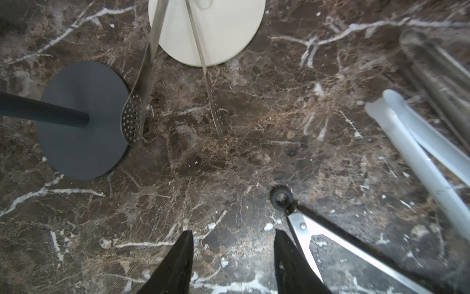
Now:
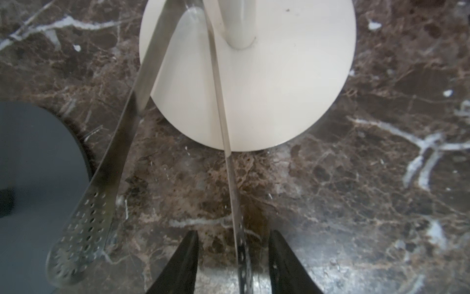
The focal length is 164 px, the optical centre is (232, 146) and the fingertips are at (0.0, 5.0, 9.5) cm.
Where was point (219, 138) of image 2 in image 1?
[199, 60]
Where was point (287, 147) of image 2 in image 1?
[237, 59]
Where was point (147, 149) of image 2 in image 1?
[160, 75]
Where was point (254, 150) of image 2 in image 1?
[219, 63]
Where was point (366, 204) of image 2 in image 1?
[281, 81]
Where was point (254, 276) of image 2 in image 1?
[226, 131]
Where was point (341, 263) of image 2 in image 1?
[271, 115]
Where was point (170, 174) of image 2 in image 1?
[174, 87]
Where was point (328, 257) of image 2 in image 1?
[264, 113]
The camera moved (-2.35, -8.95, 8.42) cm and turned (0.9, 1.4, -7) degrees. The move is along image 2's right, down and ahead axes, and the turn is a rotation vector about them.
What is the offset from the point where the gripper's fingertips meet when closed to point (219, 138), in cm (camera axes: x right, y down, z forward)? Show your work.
Same point in image 1: (199, 60)
Lens distortion: small, but non-square pixels can throw off triangulation
Depth ~ 10.5 cm
Right of the camera = (x - centre x) * depth / focal length = (219 - 232) * 10.5 / 164 = -0.8 cm
Down from the camera = (y - centre y) * depth / focal length = (138 - 146) * 10.5 / 164 = -0.5 cm
From the fingertips = (right, down, depth) - fingertips = (-0.8, -0.5, 10.5) - (0.0, 5.0, 9.5) = (-0.8, -5.5, 1.0) cm
Between the fingers? no
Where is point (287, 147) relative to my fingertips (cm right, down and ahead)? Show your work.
Same point in image 1: (237, 59)
Lens distortion: small, but non-square pixels can throw off triangulation
Depth ~ 10.4 cm
Right of the camera = (x - centre x) * depth / focal length = (287 - 232) * 10.4 / 164 = 3.5 cm
Down from the camera = (y - centre y) * depth / focal length = (147 - 146) * 10.4 / 164 = 0.1 cm
From the fingertips = (right, down, depth) - fingertips = (3.5, 0.1, 10.4) - (0.0, 5.0, 9.5) = (3.5, -4.9, 0.9) cm
Between the fingers? no
